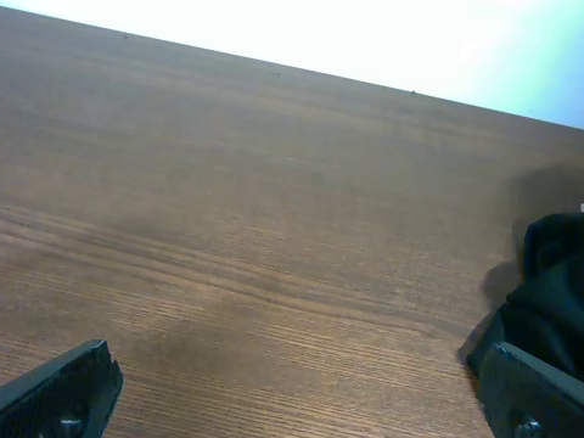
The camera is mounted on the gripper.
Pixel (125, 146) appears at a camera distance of 38.4 cm.
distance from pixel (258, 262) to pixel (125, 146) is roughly 18.9 cm
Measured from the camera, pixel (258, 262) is 30.2 cm away.
